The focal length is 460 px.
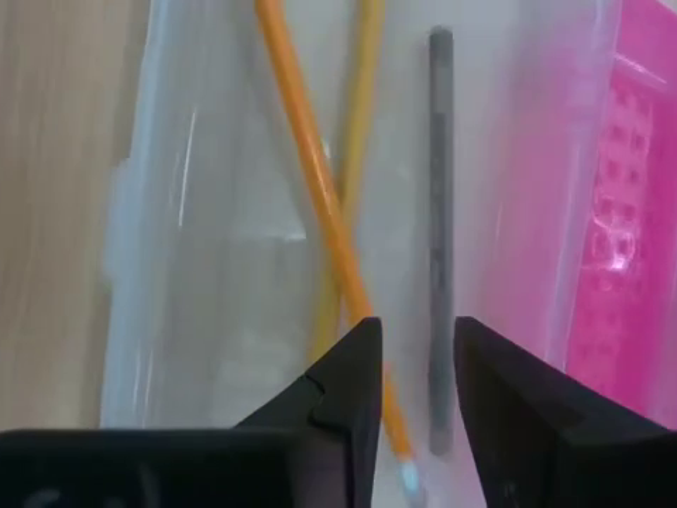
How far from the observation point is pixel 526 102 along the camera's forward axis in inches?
6.62

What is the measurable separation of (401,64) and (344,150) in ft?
0.12

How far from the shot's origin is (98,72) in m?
0.13

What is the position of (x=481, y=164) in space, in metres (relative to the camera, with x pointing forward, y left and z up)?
(0.168, -0.054, 0.033)

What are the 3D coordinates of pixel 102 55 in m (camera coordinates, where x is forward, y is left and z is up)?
(0.126, 0.062, 0.052)

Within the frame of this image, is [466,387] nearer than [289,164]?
Yes

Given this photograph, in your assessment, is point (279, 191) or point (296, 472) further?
point (279, 191)

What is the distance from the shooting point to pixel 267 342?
5.87 inches

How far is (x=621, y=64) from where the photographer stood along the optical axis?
0.19 m

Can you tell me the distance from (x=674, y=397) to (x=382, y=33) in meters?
0.23

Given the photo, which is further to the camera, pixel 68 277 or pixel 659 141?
pixel 659 141

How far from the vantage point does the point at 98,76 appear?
12.6 centimetres

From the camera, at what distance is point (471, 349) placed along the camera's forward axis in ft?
0.29

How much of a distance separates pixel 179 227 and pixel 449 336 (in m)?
0.10

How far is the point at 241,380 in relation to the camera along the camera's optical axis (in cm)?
14.7

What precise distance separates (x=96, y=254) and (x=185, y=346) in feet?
0.12

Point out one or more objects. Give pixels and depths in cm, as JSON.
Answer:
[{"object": "grey pencil", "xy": [440, 225], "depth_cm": 16.5}]

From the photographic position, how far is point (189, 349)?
140mm
